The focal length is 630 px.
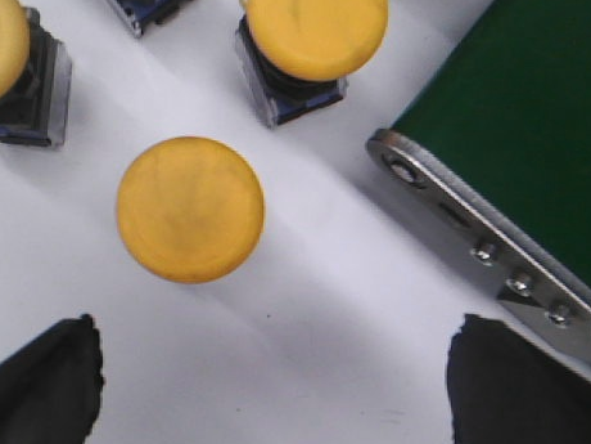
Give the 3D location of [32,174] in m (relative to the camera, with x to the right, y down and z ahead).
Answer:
(-0.095, -0.017, 0.226)

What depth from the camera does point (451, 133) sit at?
0.17 metres

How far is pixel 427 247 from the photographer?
0.804 ft

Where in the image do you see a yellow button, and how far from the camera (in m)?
[190, 207], 0.160 m

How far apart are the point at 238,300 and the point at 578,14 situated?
5.69 inches

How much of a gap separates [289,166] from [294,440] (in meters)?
0.10

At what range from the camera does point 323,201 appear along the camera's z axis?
24.0 cm

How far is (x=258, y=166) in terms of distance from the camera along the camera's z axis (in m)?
0.24

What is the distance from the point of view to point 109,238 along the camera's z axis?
0.751 feet

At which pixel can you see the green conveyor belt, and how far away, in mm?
[560, 103], 180 mm

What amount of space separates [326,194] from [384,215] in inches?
0.94

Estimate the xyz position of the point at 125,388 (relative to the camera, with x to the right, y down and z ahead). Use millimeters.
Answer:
(-62, 60, 228)

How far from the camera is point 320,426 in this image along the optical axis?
0.777 ft

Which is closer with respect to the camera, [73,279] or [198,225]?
[198,225]

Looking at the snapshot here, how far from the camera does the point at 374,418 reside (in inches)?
9.44

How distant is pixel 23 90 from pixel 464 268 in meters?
0.17

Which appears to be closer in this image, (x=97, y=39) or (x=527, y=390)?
(x=527, y=390)

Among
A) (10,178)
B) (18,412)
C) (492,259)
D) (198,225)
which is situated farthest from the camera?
(10,178)

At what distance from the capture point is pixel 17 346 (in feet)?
0.73
